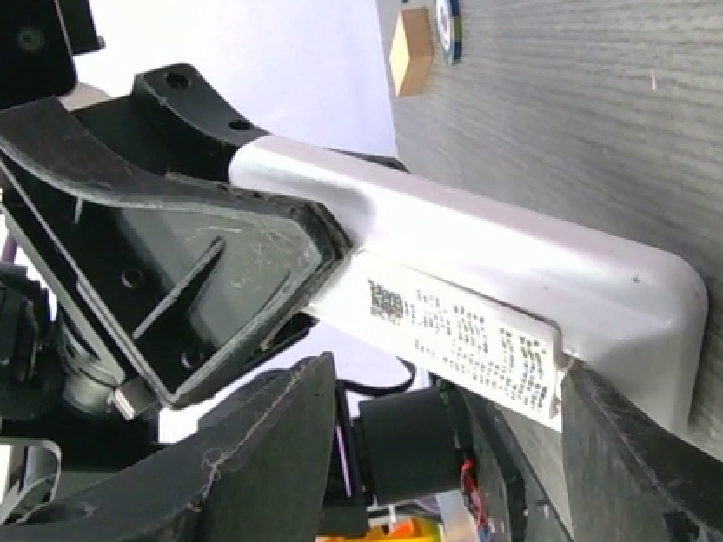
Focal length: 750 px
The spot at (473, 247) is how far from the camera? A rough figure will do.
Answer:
16 centimetres
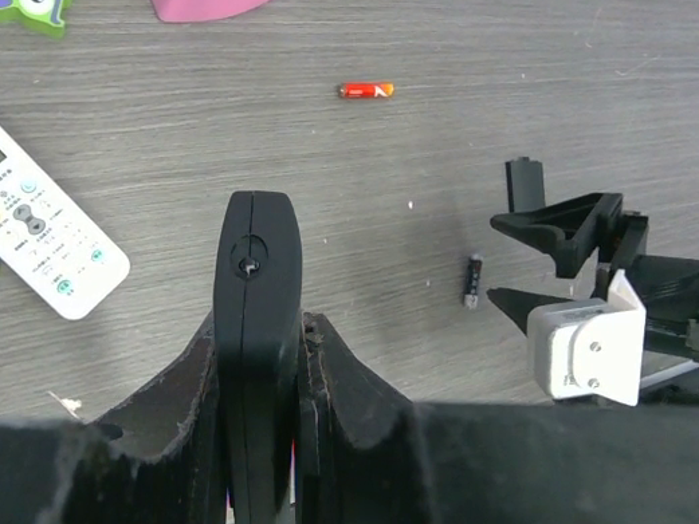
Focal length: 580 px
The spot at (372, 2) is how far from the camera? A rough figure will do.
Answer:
44 centimetres
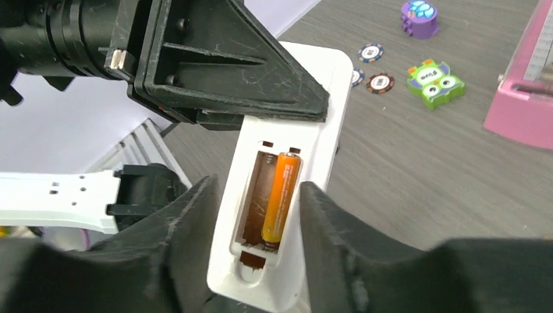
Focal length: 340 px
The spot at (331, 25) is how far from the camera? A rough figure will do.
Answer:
63 centimetres
